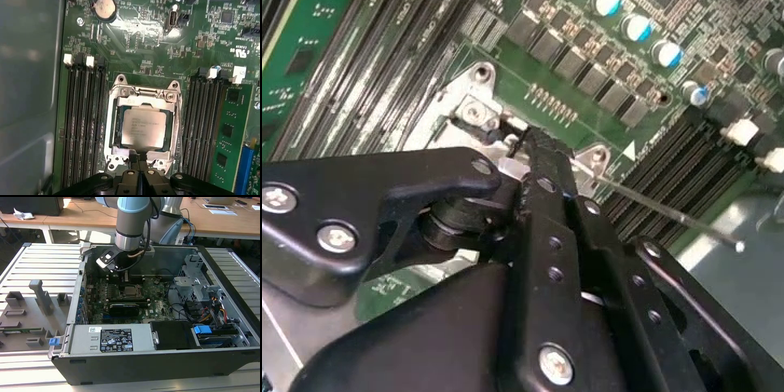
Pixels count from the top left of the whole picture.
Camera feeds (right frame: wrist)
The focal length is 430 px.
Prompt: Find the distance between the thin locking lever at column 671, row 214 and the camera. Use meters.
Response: Approx. 0.186 meters

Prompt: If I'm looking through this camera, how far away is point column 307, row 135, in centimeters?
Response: Approx. 15.7 centimeters

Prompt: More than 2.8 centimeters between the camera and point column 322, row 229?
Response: Yes

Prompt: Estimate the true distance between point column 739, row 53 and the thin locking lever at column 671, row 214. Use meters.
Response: Approx. 0.069 meters

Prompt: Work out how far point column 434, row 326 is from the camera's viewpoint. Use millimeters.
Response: Approx. 67 millimeters

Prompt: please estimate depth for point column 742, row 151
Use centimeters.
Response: Approx. 16.0 centimeters

